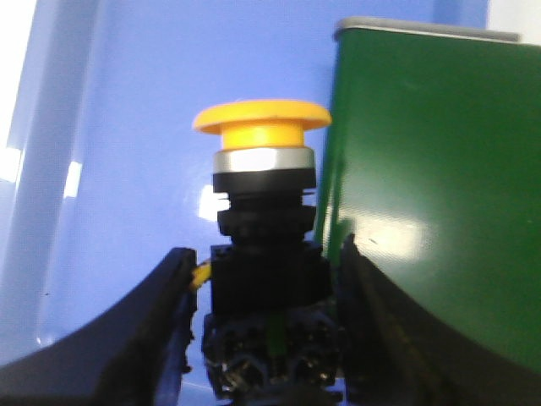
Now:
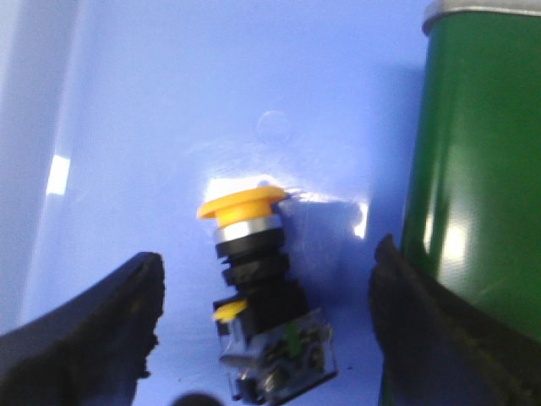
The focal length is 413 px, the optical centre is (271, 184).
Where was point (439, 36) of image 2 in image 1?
[342, 45]
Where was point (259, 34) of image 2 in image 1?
[233, 40]
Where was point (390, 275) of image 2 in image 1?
on the gripper
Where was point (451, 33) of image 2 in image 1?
[348, 42]
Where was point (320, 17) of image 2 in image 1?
[279, 29]
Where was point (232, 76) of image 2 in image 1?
[213, 71]
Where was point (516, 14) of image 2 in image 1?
[386, 31]
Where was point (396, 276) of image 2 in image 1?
on the gripper
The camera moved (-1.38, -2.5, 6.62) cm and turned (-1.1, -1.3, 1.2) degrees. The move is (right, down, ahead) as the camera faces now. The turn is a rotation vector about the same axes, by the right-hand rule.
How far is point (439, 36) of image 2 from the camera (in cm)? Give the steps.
Match in image 1: (342, 45)
Lens distortion: small
With the camera's turn undone = (342, 45) rotated by (1.1, 1.3, -1.2) degrees = (349, 34)
Shift in x = 349 - 439 = -90 px
Pixels from centre = 349 - 271 = 78 px
Depth = (focal length * move right - pixels from centre * move ahead) / shift = (413 * (-1.38) - 78 * 6.62) / (-90) = (-569.94 - 516.36) / (-90) = -1086.3 / (-90) = 12.1 cm
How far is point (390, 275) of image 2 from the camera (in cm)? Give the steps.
Match in image 1: it moves with the camera, so can't triangulate
Depth: about 10.8 cm
